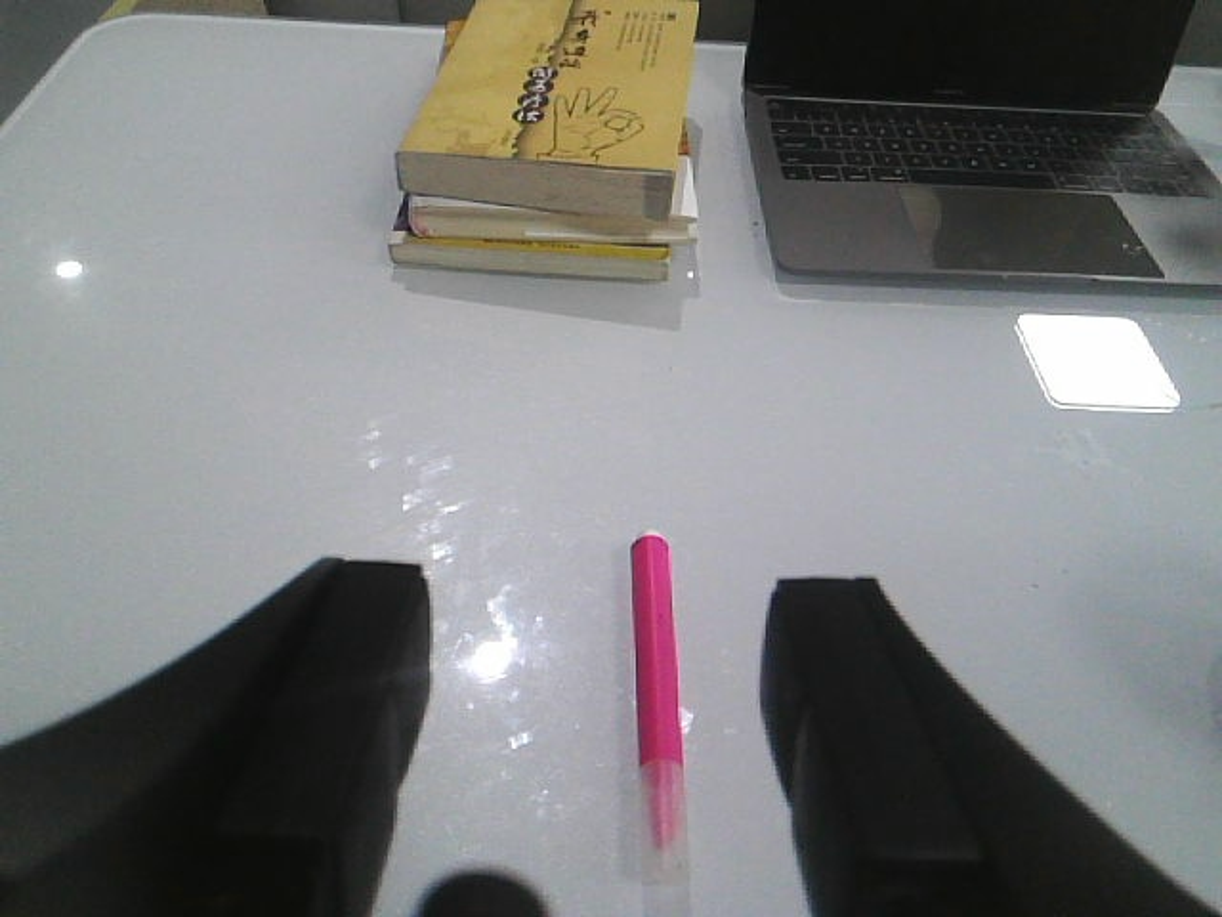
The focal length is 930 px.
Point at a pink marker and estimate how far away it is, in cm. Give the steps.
Location: (659, 734)
Edges: (649, 531), (667, 879)
Span in the image = sqrt((667 - 649)^2 + (879 - 531)^2) = 348 px
Physical span ≈ 12.5 cm
Depth = focal length * physical span / span in the image = 930 * 12.5 / 348 = 33.4 cm
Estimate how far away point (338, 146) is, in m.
0.602
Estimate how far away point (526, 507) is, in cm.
40.5
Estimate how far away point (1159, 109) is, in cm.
70.4
